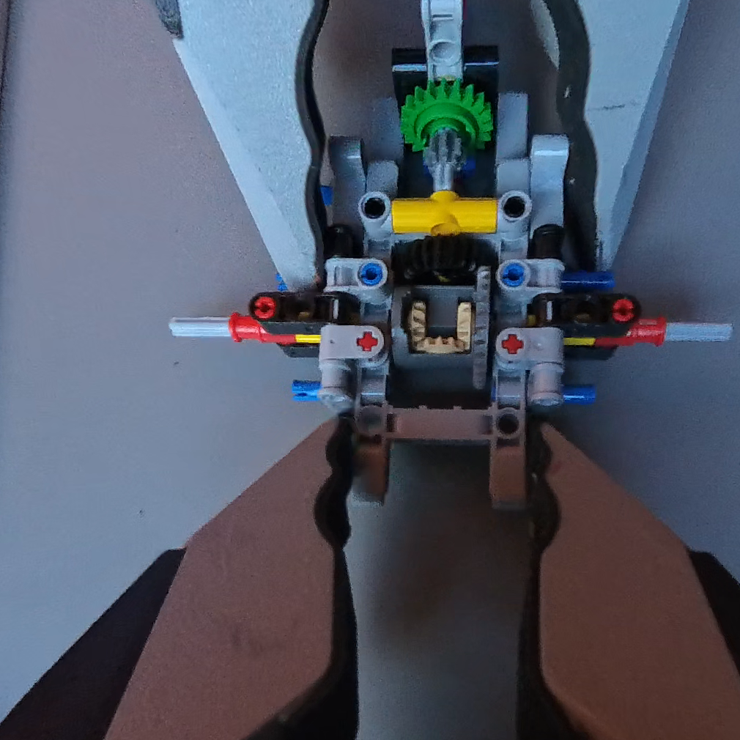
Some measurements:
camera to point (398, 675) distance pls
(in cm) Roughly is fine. 13 cm
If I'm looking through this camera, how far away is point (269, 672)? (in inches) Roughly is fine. 3 in
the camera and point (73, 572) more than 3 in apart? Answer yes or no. Yes
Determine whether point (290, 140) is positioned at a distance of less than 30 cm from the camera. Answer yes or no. Yes
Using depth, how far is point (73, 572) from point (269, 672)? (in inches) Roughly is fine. 4 in
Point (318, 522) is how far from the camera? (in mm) 97 mm
